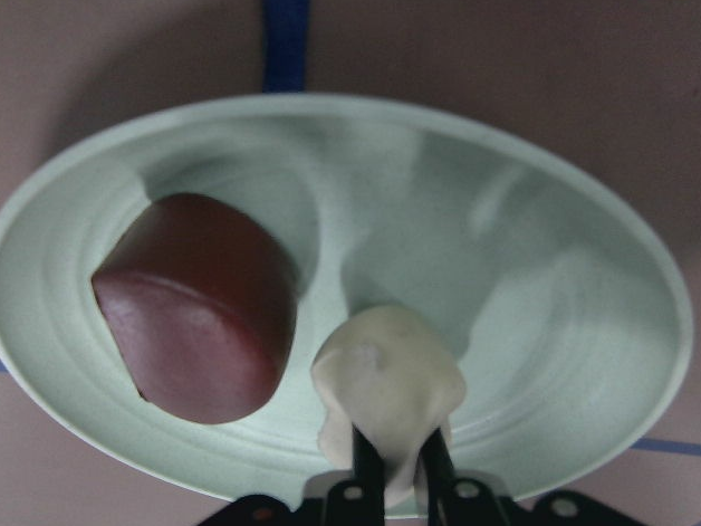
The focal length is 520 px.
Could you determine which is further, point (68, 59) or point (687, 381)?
point (687, 381)

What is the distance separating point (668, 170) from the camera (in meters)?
0.124

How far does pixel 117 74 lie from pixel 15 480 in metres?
0.287

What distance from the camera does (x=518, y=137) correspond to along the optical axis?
0.121 m

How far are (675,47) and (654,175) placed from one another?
3.2cm

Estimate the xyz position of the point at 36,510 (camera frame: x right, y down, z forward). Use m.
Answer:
(-0.202, 0.159, 0.333)

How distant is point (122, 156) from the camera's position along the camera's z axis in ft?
0.359

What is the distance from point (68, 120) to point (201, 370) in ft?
0.226

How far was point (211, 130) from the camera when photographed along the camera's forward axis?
0.105 m

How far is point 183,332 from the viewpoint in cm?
11.7

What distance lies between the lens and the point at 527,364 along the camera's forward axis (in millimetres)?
177

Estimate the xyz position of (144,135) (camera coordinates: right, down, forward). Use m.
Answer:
(-0.038, -0.024, 0.096)

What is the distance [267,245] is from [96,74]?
5.5 centimetres

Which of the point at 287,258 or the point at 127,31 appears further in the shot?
the point at 287,258

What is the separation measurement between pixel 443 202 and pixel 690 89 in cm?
5.8

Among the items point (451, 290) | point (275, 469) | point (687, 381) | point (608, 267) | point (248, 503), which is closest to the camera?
point (248, 503)

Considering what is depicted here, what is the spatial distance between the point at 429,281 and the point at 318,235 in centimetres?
3.6

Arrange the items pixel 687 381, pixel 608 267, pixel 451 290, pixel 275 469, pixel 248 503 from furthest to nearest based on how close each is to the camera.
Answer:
1. pixel 275 469
2. pixel 687 381
3. pixel 451 290
4. pixel 608 267
5. pixel 248 503

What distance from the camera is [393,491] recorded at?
0.139 m

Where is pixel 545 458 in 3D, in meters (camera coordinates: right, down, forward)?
(0.073, 0.073, 0.192)

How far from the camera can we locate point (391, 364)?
0.471 feet

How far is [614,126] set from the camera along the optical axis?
4.61 inches
